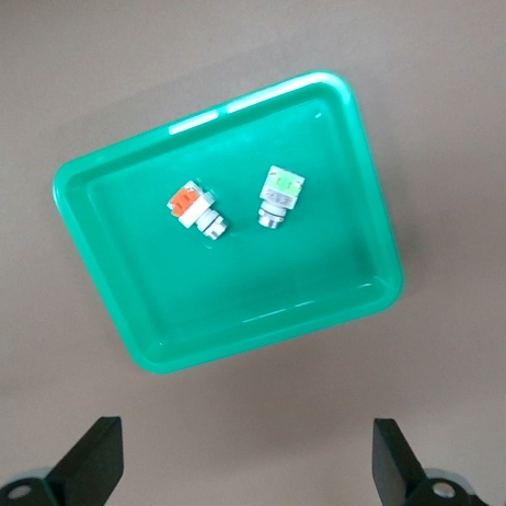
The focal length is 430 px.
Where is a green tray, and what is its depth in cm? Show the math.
Pixel: (191, 300)
Edges: (94, 280), (377, 179)
Apparent size = sqrt((377 - 94)^2 + (280 - 179)^2) = 300 px
Actual size: about 32.5 cm
Depth = focal length * actual size / apparent size = 430 * 32.5 / 300 = 46.6 cm
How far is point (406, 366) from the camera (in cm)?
53.4
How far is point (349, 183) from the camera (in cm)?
46.4
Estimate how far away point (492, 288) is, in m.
0.497
